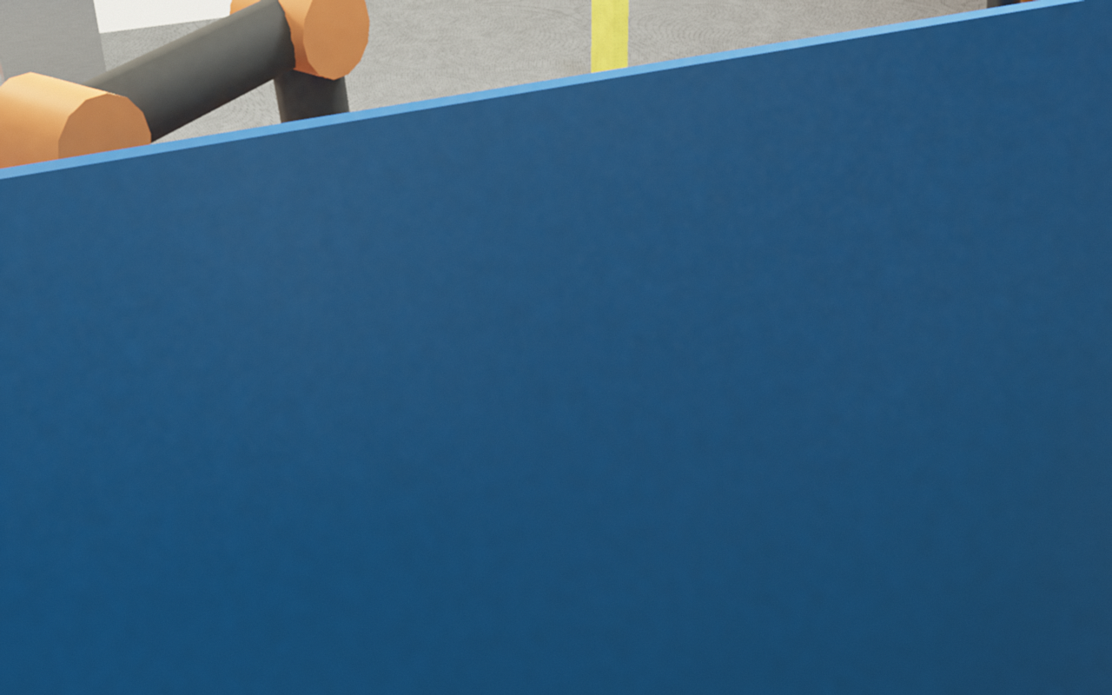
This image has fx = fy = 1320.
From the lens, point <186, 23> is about 590 cm away.
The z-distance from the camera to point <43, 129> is 113 cm.
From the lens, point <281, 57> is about 133 cm away.
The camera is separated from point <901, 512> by 150 cm.
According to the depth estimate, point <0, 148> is 117 cm from the camera.
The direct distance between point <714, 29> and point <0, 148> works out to 488 cm.
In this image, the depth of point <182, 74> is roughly 124 cm.
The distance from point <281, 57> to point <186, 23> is 491 cm.
